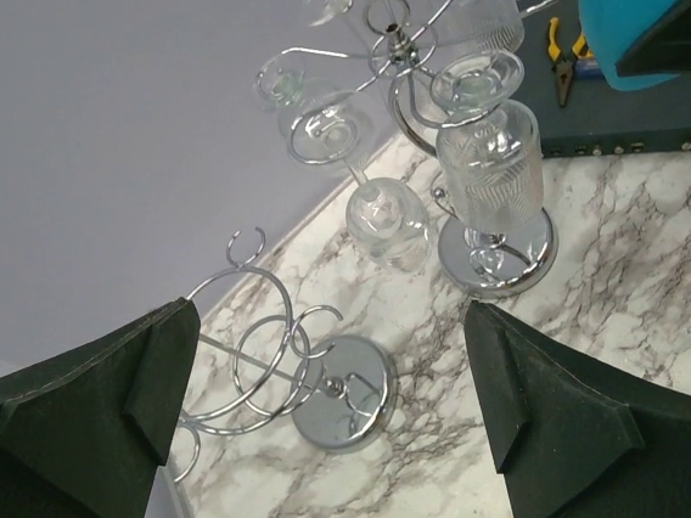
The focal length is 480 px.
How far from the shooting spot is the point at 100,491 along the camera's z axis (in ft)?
0.316

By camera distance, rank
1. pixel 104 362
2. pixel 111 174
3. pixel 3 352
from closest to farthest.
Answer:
pixel 104 362, pixel 111 174, pixel 3 352

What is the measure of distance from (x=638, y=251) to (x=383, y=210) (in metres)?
0.328

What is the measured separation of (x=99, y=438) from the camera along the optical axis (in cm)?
9.6

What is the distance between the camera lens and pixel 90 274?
2.177 feet

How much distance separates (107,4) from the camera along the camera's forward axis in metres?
0.498

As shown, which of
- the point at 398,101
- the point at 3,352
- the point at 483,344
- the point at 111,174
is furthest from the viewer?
the point at 3,352

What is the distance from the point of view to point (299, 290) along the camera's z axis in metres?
0.730

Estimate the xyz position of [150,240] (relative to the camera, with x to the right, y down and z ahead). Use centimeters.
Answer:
(-27.9, -2.7, 68.2)

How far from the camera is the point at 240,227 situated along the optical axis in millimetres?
753

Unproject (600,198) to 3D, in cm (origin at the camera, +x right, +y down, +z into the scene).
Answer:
(31.0, -7.3, 57.2)

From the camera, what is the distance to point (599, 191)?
577 millimetres

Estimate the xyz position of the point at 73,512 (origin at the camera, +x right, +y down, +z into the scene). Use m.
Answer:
(-0.050, 0.046, 0.088)

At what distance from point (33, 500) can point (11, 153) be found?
1.895 feet

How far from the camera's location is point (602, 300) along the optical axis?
51.8 cm

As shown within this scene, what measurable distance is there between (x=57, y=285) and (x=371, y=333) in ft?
1.409

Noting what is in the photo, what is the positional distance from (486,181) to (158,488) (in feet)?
2.108

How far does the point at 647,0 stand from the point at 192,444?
2.345ft

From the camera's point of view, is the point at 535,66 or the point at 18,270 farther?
the point at 535,66

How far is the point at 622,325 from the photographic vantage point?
49.7 centimetres

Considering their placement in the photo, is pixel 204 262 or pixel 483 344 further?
pixel 204 262

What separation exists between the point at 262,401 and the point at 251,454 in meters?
0.068

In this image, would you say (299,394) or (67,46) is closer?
(67,46)
